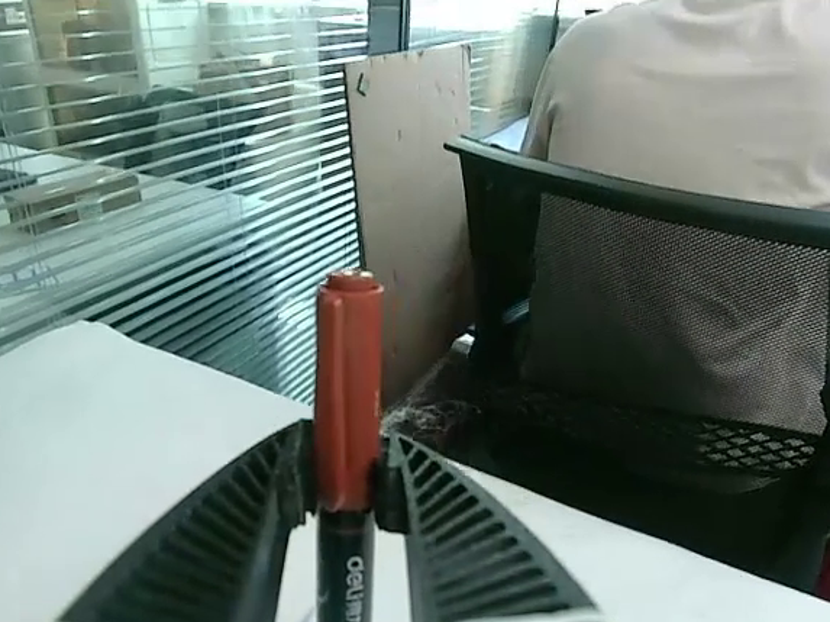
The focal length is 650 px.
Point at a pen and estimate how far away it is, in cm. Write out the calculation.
Position in the image: (348, 308)
Edge pixels: (318, 483), (370, 483)
Span in pixels = 370 − 318 = 52 px
Actual span ≈ 1.0 cm
Distance from the camera = focal length × actual span / span in pixels = 650 × 1.0 / 52 = 12.5 cm
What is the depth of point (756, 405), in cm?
74.5
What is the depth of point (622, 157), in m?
0.751
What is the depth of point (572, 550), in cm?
49.8
